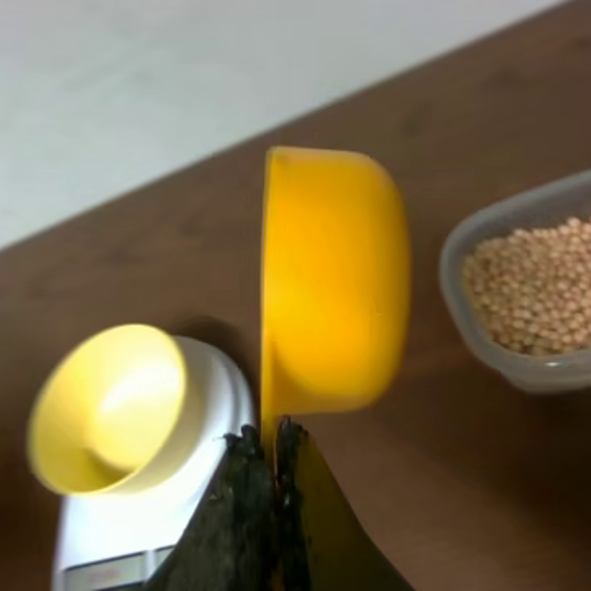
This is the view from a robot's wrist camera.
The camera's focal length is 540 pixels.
End to end, the yellow scoop at column 335, row 273 spans about 5.2 centimeters.
Looking through the camera, the yellow scoop at column 335, row 273 is about 9.4 centimeters away.
